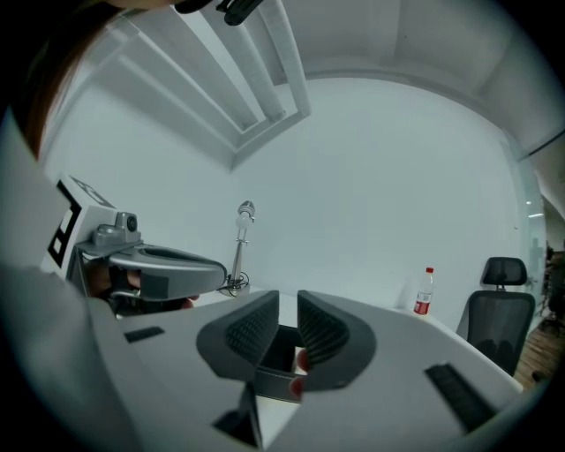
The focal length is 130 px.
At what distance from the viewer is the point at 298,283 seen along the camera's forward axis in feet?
2.06

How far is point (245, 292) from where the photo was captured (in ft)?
1.83

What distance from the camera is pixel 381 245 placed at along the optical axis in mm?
533

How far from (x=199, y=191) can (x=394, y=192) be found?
102.7 cm

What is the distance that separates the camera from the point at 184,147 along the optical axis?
21.36 inches

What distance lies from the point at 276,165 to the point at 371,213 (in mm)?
578

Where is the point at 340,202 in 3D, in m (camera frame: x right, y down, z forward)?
(0.272, -0.106, 0.618)

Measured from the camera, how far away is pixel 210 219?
0.75 meters

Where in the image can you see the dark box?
(278, 353)

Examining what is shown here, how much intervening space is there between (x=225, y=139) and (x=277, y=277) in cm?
94.9

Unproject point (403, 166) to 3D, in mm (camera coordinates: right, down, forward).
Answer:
(629, -306, 530)

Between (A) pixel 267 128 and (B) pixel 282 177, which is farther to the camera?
(A) pixel 267 128

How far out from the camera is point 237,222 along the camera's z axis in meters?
0.41

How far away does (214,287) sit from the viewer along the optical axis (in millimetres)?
112

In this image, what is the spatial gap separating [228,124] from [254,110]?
22.5 cm

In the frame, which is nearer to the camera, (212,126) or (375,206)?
(375,206)

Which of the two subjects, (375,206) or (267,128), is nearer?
(375,206)

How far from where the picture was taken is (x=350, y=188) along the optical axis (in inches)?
24.06
